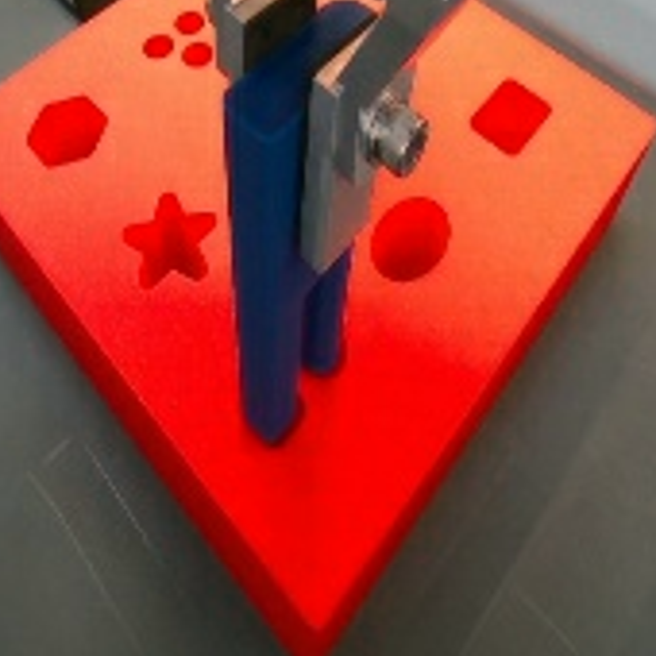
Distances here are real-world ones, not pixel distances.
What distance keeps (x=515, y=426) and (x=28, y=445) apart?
0.675 feet

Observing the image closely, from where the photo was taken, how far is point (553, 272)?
0.240 m

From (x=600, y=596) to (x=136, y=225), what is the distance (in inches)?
8.13

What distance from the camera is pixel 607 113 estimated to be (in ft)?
0.925

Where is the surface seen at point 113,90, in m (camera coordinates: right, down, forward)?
(-0.098, -0.082, 0.267)

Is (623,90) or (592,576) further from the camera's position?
(623,90)

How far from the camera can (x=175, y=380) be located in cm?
20.5

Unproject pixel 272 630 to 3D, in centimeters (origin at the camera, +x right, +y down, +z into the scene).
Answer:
(-2.1, 8.3, 22.0)

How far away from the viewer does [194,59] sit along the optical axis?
289 millimetres

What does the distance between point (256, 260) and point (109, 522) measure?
0.458 feet

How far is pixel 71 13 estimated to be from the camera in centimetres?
37.1

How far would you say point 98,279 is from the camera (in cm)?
22.1

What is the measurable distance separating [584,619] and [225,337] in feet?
0.502

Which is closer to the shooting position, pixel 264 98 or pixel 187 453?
pixel 264 98

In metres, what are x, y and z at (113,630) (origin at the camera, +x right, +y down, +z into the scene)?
(-0.078, 0.083, 0.214)

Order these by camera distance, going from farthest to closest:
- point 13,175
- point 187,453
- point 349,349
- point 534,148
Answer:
point 534,148 > point 13,175 > point 349,349 > point 187,453

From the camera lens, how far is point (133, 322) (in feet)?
0.702

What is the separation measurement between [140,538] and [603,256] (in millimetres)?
239

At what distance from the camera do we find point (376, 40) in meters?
0.102

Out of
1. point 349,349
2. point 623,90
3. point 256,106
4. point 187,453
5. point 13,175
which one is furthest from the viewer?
point 623,90

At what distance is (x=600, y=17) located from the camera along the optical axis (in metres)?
0.063

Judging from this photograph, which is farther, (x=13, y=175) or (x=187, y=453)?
(x=13, y=175)

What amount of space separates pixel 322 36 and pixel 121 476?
0.167 meters
